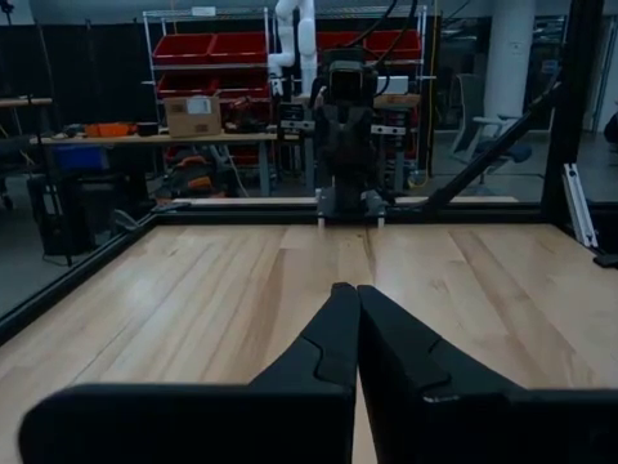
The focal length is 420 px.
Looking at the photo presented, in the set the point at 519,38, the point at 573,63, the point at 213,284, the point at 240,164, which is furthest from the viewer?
the point at 519,38

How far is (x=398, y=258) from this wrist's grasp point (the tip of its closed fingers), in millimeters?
524

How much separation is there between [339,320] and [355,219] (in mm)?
683

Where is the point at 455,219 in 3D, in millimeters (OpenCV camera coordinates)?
(270, -22, 758)

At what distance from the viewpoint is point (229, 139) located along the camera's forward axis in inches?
107.92

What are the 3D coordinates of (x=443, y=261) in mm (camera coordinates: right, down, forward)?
(198, 43, 603)

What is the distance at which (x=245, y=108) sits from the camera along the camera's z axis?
9.516 feet

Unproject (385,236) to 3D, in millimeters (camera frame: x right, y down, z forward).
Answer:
(130, 8, 702)

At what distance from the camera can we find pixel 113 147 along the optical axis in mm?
2978

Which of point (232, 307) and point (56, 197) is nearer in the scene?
point (232, 307)

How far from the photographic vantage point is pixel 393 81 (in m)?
2.59

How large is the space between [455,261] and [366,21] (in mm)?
4379

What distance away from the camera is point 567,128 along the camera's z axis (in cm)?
68.2

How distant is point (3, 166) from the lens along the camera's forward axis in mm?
3707

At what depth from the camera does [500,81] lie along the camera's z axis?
170.41 inches

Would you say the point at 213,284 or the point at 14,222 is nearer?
the point at 213,284

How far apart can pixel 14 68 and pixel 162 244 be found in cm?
420.0

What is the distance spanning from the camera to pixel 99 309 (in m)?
0.50

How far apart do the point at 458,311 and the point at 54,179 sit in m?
2.91

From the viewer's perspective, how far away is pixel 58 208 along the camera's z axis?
2.72 metres

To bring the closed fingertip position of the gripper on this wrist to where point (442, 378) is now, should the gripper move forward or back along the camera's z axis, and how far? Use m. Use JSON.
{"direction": "back", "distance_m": 0.049}

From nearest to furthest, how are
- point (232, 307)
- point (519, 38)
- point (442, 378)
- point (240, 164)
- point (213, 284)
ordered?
point (442, 378) < point (232, 307) < point (213, 284) < point (240, 164) < point (519, 38)

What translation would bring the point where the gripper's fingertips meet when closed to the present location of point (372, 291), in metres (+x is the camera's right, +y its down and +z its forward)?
(0.001, -0.006, -0.009)

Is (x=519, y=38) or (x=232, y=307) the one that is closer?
(x=232, y=307)

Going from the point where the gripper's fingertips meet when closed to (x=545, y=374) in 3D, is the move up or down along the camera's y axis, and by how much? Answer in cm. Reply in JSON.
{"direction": "down", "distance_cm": 10.8}

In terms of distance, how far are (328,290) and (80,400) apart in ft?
1.64

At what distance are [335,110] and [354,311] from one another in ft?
1.74
